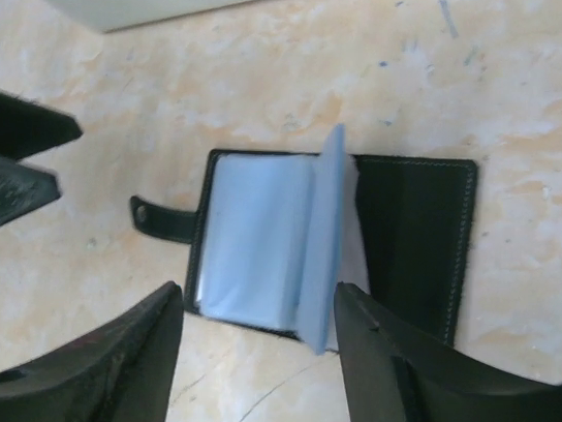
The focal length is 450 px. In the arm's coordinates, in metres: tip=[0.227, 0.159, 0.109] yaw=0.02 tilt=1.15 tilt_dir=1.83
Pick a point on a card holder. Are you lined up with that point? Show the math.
Card holder: at (415, 190)
Going straight down, the gripper lands at: (310, 299)
Gap right in the picture ~ 0.038 m
Gap up in the picture ~ 0.056 m
Picture right, in the arm's axes = (cos(yaw), sin(yaw)) = (cos(0.02), sin(0.02)) = (1.000, 0.020)
Picture up, in the arm's axes = (-sin(yaw), cos(yaw)) = (-0.020, 1.000)
Move = gap right * picture right + gap up * picture up = 0.038 * (1.000, 0.020) + 0.056 * (-0.020, 1.000) = (0.037, 0.057) m
Goal = tip + move = (0.227, 0.159) + (0.037, 0.057) = (0.264, 0.216) m
Length of the move = sqrt(0.037**2 + 0.057**2) = 0.068 m
Lined up (within 0.02 m)? 0.068 >= 0.02, so no
